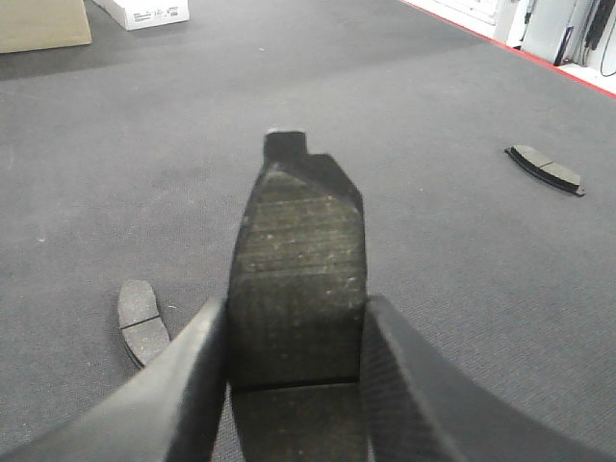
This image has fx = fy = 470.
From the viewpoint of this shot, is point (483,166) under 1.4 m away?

Yes

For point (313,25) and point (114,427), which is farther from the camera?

Point (313,25)

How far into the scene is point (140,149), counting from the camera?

About 0.634 m

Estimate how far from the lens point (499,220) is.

About 0.542 m

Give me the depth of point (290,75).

About 0.839 m

